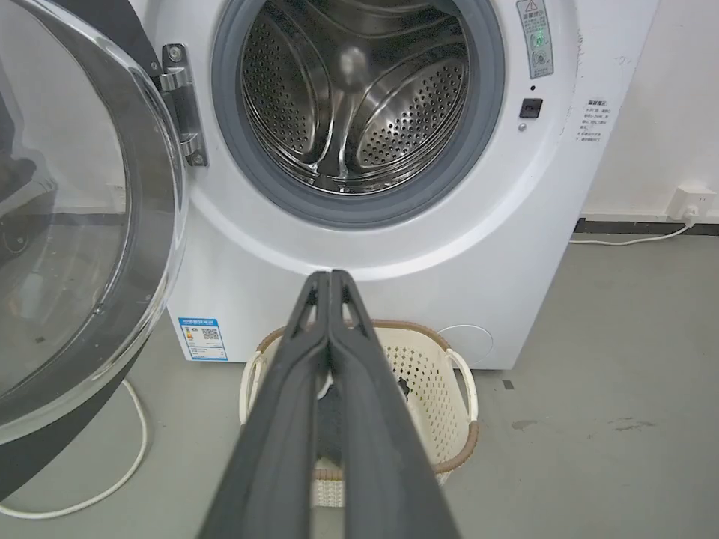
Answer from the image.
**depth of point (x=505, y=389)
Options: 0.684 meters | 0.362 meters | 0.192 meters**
0.684 meters

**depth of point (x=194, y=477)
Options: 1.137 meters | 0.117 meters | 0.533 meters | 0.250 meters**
0.533 meters

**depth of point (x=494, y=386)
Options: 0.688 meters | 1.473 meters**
0.688 meters

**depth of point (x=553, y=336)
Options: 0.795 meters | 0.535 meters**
0.795 meters

